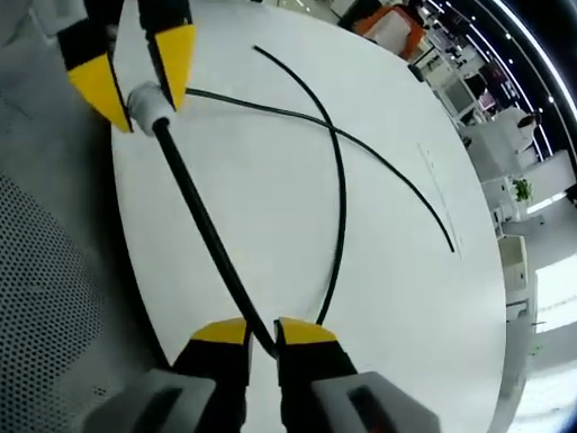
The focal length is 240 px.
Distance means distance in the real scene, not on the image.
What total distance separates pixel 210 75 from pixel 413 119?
50.6 centimetres

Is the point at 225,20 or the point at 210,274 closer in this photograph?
the point at 210,274

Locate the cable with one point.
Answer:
(203, 224)

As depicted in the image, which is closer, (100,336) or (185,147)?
(100,336)

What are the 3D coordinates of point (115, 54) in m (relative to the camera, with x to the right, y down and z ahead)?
(-0.215, -0.209, 0.188)

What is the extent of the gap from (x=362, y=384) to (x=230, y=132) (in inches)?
9.58

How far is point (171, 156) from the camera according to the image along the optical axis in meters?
0.09

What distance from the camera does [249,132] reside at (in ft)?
0.81

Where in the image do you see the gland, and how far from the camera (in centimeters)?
[142,104], 8.7 centimeters

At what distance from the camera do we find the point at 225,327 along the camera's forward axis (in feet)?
0.29

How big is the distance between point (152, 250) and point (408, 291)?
331 millimetres

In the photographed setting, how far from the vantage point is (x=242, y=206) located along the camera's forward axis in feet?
0.72

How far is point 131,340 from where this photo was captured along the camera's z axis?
5.39 inches

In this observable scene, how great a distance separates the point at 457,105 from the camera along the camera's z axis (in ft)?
5.74

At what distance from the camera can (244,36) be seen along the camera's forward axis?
0.31 m

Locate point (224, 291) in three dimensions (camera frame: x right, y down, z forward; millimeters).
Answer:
(-53, 63, 187)

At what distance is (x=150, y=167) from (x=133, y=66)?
15.0cm

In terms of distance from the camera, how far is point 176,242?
0.18m

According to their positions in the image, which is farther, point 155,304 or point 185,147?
point 185,147
